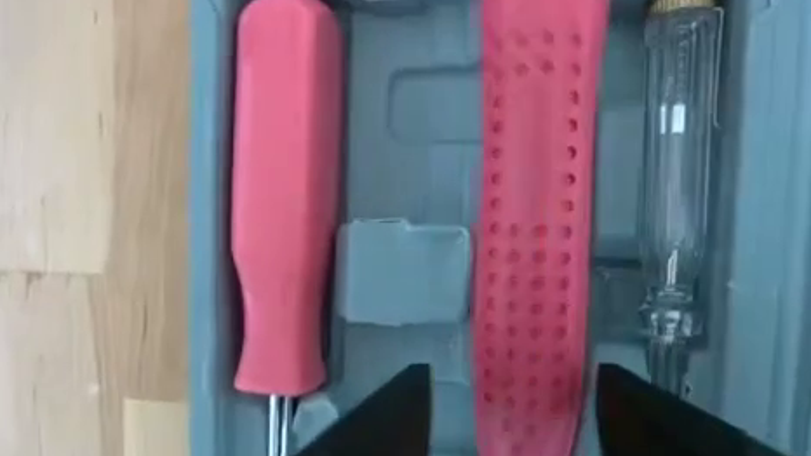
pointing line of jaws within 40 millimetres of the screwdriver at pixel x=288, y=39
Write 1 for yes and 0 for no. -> 0
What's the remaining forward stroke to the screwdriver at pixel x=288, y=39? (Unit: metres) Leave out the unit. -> 0.033
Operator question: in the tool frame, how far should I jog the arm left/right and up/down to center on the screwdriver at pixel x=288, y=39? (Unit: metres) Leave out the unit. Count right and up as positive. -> [-0.047, 0.063]
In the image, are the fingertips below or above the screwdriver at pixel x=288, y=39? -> below
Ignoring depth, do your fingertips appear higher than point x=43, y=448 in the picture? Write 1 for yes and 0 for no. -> 1
